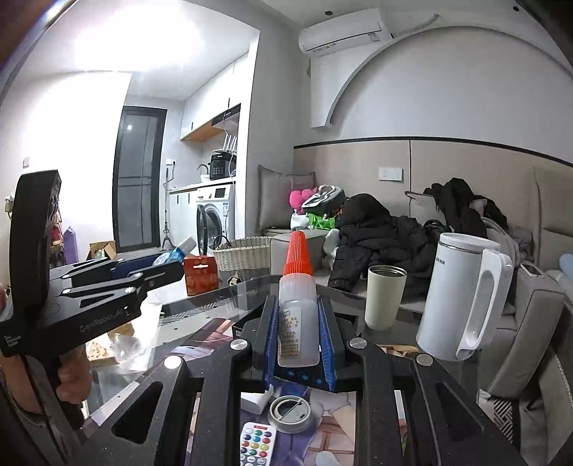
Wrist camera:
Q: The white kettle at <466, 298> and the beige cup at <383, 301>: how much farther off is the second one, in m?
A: 0.129
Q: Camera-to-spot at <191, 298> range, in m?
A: 0.550
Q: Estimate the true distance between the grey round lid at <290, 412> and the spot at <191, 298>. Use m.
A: 0.446
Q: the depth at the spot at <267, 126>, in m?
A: 1.566
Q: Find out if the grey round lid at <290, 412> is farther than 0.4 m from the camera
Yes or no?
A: no
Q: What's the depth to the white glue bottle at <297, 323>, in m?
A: 0.104
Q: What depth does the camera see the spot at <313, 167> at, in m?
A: 1.764
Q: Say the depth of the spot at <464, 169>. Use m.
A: 1.021
